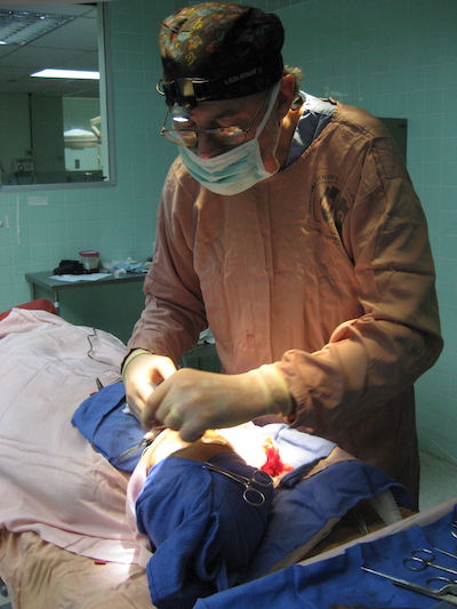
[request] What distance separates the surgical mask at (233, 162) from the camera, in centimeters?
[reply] Close to 154.9 centimeters.
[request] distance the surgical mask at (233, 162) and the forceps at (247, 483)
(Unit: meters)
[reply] Just about 0.525 meters.
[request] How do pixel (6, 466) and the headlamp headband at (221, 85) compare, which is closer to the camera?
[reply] That's the headlamp headband at (221, 85).
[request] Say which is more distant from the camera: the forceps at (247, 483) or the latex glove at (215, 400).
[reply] The forceps.
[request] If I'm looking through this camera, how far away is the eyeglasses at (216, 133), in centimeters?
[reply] Its depth is about 150.8 centimeters.
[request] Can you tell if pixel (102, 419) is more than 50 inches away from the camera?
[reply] Yes
